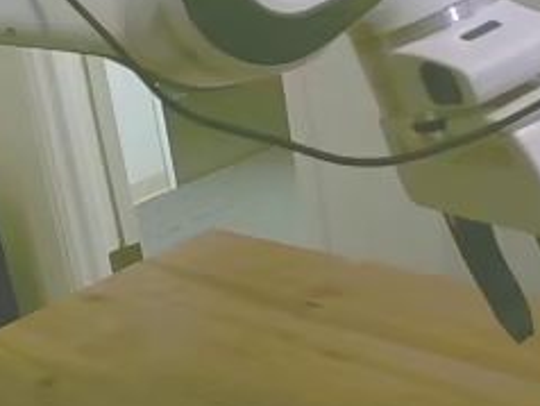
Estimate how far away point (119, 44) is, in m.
0.51
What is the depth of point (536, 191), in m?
0.44
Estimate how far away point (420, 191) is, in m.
0.58
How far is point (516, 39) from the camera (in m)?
0.43
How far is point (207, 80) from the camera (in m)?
0.49
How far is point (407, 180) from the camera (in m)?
0.59
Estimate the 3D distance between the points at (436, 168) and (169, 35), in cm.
18.3
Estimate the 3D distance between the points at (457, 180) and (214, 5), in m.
0.19
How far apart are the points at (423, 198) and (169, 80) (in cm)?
18.2
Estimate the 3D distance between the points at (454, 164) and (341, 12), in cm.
13.4
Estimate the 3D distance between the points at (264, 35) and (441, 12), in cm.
10.1
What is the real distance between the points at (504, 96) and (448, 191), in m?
0.12
